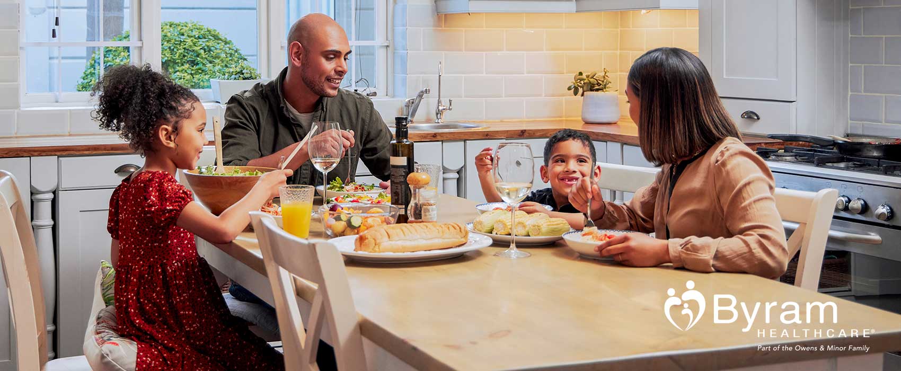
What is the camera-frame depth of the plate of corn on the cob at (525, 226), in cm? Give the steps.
Edges: (468, 223), (566, 232)
True size across the view ≈ 20.4 cm
Size in pixels = √((566 - 468)² + (232 - 223)²) = 98 px
Focal length ≈ 910 px
Distance from the camera = focal length · true size / size in pixels = 910 · 20.4 / 98 = 189.4 cm
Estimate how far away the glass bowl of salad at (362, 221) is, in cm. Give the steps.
Edges: (321, 221), (399, 211)
True size across the view ≈ 16.6 cm
Size in pixels = √((399 - 321)² + (221 - 211)²) = 79 px
Distance from the camera = focal length · true size / size in pixels = 910 · 16.6 / 79 = 191.2 cm
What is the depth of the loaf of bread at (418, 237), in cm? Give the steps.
Edges: (354, 241), (468, 235)
True size across the view ≈ 21.2 cm
Size in pixels = √((468 - 354)² + (241 - 235)²) = 114 px
Distance from the camera = focal length · true size / size in pixels = 910 · 21.2 / 114 = 169.2 cm
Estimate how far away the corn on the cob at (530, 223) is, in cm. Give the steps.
Edges: (515, 219), (547, 219)
True size across the view ≈ 6.7 cm
Size in pixels = 547 - 515 = 32 px
Distance from the camera = focal length · true size / size in pixels = 910 · 6.7 / 32 = 190.5 cm
